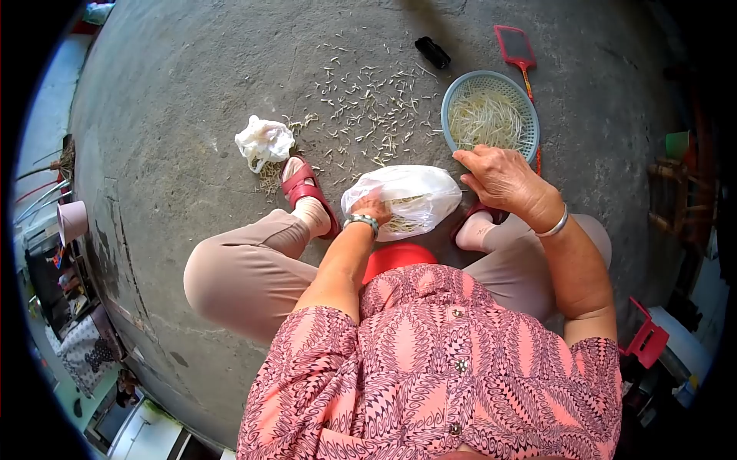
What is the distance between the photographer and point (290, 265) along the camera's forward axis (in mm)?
333

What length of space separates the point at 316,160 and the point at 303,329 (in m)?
0.52

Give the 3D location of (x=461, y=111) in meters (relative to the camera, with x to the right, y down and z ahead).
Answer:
(0.234, -0.311, 0.562)

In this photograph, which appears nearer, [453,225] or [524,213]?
[524,213]

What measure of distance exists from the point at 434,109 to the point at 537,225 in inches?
19.16

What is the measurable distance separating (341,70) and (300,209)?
1.363ft

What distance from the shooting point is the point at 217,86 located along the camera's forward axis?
22.81 inches

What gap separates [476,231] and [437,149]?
25.2 cm

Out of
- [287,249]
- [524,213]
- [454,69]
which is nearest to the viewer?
[524,213]

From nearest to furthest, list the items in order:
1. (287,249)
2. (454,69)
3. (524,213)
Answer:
(524,213) < (287,249) < (454,69)

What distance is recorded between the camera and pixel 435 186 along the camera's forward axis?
0.58 meters

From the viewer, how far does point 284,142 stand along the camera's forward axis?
597 mm

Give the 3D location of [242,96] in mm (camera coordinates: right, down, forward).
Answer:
(-431, -415, 589)

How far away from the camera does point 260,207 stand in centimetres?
68.3

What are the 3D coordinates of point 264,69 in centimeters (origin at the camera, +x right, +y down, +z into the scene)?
(-35.6, -49.3, 56.5)

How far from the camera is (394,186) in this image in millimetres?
558

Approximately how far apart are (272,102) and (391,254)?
0.58 metres

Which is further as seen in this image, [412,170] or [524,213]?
[412,170]

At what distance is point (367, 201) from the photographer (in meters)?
0.54

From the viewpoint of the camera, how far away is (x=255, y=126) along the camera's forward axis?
561 mm

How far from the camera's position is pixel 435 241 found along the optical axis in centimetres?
71.6

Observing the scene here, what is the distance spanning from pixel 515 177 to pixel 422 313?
19.4cm
